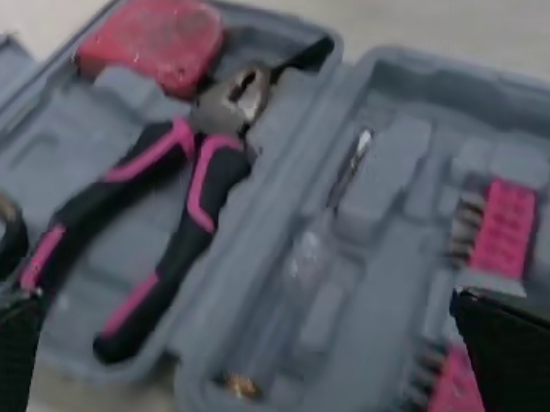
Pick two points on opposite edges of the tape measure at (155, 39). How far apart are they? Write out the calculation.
True span ≈ 6.0 cm
Endpoints: (101, 26), (218, 55)
Span in the image = √((218 − 101)² + (55 − 26)²) = 121 px
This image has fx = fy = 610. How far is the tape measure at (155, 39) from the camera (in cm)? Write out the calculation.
Depth = focal length × true span ÷ span in the image = 610 × 6.0 ÷ 121 = 30.2 cm
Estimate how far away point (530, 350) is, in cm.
8.0
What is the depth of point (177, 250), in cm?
21.4
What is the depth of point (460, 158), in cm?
23.7
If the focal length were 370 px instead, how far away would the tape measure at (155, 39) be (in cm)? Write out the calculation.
Depth = focal length × true span ÷ span in the image = 370 × 6.0 ÷ 121 = 18.3 cm
